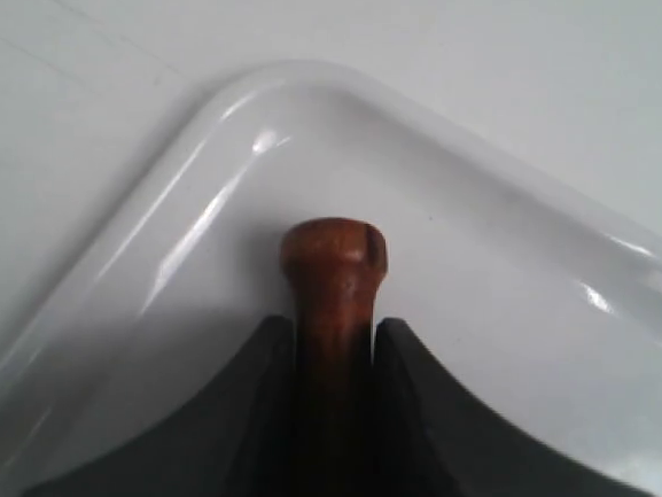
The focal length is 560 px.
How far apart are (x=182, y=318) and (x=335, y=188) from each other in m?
0.05

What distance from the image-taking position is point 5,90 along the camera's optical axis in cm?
15.0

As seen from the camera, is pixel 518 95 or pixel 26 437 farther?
pixel 518 95

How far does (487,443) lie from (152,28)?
0.14 metres

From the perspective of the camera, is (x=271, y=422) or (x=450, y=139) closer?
(x=271, y=422)

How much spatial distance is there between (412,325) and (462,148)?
47 millimetres

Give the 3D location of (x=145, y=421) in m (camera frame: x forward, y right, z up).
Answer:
(0.129, -0.042, -0.039)

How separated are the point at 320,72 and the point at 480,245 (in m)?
0.06

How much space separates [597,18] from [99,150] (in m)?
0.15

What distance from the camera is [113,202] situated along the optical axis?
5.62 inches

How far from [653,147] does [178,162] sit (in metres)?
0.13

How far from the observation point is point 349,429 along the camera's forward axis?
84 mm

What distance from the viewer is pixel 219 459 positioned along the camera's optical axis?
2.55 inches

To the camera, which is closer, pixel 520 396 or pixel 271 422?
pixel 271 422

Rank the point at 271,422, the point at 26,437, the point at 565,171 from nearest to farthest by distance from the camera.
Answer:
1. the point at 271,422
2. the point at 26,437
3. the point at 565,171

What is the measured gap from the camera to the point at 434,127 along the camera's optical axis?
0.14m

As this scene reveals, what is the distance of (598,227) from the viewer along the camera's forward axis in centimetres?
14.3

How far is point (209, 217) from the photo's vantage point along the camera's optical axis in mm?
142

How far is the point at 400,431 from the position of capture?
74mm

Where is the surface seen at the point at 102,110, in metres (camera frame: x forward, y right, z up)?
(0.150, -0.061, 0.037)

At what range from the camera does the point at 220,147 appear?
14.5 centimetres

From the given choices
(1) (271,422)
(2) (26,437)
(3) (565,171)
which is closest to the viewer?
(1) (271,422)

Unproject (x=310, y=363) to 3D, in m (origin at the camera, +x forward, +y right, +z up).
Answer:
(0.095, -0.003, -0.019)
